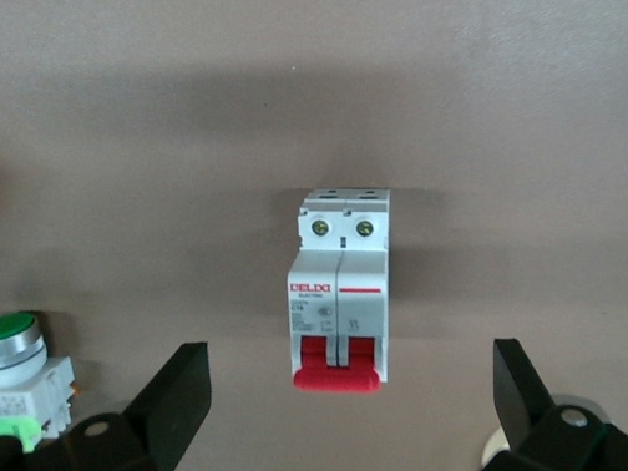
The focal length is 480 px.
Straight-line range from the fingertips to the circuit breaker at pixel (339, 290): 23 millimetres.
